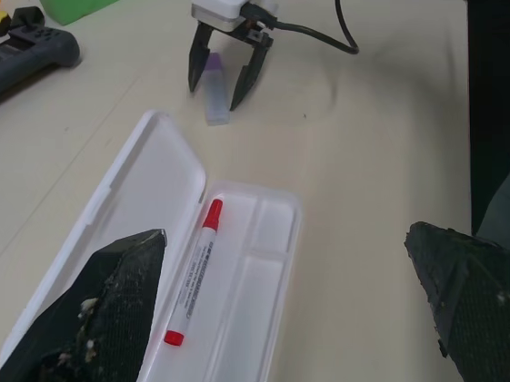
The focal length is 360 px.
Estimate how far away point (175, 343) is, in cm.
25.0
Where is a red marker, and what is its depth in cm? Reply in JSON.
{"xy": [197, 265], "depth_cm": 28.2}
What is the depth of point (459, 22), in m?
0.485
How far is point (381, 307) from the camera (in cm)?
26.8
